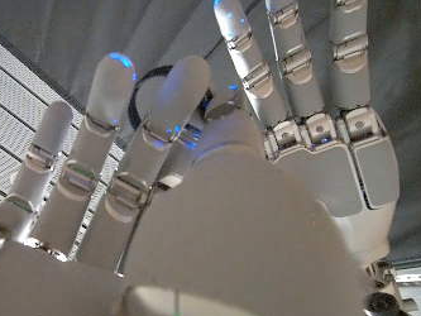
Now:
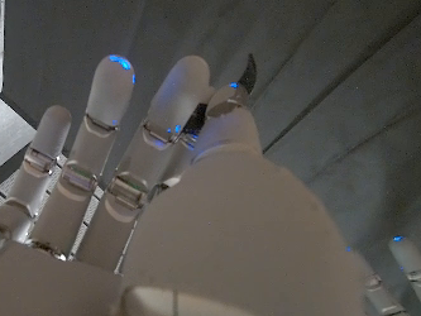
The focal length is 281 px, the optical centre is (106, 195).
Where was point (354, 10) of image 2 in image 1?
out of view
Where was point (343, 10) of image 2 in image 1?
out of view
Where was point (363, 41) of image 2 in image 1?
out of view
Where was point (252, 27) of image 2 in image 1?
out of view
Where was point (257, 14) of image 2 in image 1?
out of view
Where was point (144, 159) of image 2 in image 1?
moved
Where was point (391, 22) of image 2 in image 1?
out of view
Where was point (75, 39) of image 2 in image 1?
out of view
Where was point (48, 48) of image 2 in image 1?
out of view
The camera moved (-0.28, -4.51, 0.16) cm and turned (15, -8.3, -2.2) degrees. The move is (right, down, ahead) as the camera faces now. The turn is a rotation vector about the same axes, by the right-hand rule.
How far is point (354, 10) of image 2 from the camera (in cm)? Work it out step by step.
Same point in image 1: out of view, so can't triangulate
Estimated depth ≈ 44.5 cm
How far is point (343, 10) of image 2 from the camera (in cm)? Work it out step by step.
Same point in image 1: out of view, so can't triangulate
Estimated depth ≈ 45.2 cm
